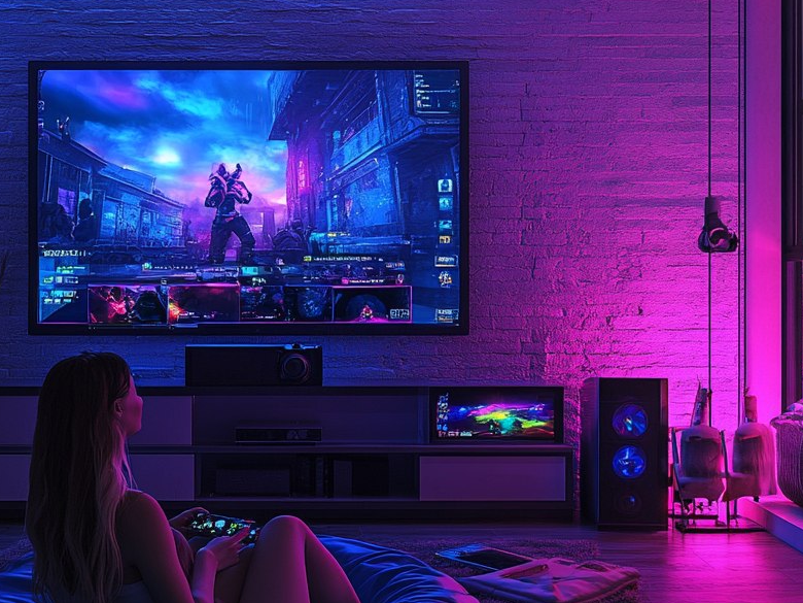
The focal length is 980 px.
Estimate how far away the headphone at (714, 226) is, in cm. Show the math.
Edge pixels: (718, 196), (718, 252)
True size across the view ~ 27.2 cm
Apparent size = 252 - 196 = 56 px
Depth = focal length * true size / apparent size = 980 * 27.2 / 56 = 476.0 cm
